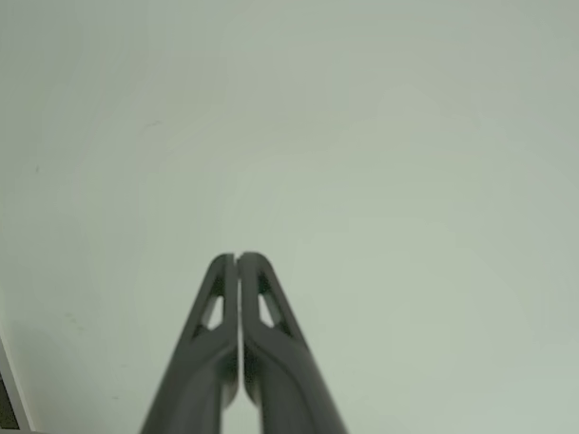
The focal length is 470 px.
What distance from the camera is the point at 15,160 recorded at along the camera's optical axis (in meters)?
0.628

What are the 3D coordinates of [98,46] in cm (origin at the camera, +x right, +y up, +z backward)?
(-24.4, 22.0, -57.0)

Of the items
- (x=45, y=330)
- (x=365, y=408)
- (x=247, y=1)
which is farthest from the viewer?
(x=365, y=408)

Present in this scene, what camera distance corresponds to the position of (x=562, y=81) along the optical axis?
64.2cm

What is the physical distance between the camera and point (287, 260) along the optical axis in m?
0.741

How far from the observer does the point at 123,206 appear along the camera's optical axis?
67.5 centimetres

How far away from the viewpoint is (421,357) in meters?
0.853

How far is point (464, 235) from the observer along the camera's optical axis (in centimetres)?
74.2

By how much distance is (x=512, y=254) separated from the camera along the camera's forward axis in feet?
2.504

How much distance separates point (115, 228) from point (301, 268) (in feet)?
0.989

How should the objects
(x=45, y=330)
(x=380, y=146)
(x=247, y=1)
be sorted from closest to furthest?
(x=247, y=1) < (x=380, y=146) < (x=45, y=330)

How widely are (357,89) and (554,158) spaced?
29.9 cm

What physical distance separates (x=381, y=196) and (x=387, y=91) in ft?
0.499

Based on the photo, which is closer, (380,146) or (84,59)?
(84,59)

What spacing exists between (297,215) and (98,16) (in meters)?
0.382

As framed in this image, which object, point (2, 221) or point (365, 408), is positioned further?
point (365, 408)

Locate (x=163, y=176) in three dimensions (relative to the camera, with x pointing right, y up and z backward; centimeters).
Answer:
(-18.4, 6.0, -65.9)

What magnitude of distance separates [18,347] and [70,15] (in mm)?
592

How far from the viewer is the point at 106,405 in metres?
0.867

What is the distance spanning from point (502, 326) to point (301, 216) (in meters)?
0.410

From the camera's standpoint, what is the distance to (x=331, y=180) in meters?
0.685

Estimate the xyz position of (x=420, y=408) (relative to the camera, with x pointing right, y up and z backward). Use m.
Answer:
(0.251, -0.372, -0.916)

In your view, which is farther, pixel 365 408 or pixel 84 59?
pixel 365 408
